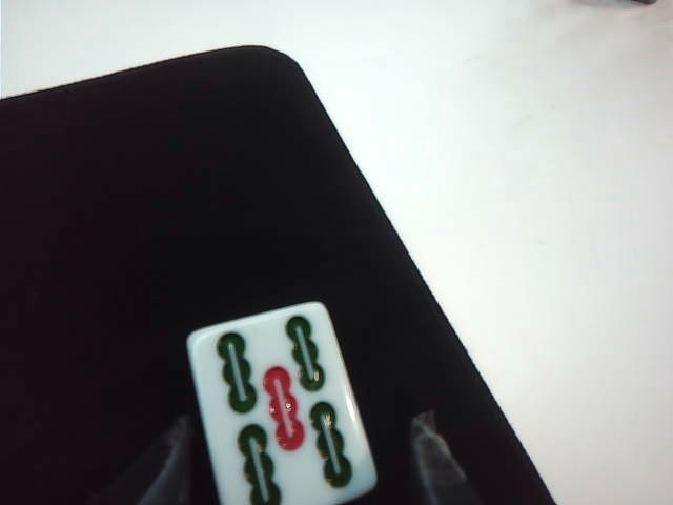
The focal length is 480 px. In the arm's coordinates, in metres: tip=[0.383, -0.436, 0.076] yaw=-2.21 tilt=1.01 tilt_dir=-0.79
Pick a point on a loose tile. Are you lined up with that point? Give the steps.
Loose tile: at (281, 408)
Spot straight below the gripper: (292, 449)
Gap right in the image ≈ -0.004 m
Gap up in the image ≈ 0.008 m
Image right, in the arm's axes = (cos(yaw), sin(yaw)) = (cos(-2.21), sin(-2.21)) = (-0.597, -0.803)
Image up, in the arm's axes = (-sin(yaw), cos(yaw)) = (0.803, -0.597)
Move = gap right × image right + gap up × image up = -0.004 × (-0.597, -0.803) + 0.008 × (0.803, -0.597) = (0.009, -0.002) m
Goal = tip + move = (0.383, -0.436) + (0.009, -0.002) = (0.392, -0.438) m
Distance to move = √(0.009² + (-0.002)²) = 0.009 m
Lined up (within 0.02 m)? 0.009 < 0.02, so yes
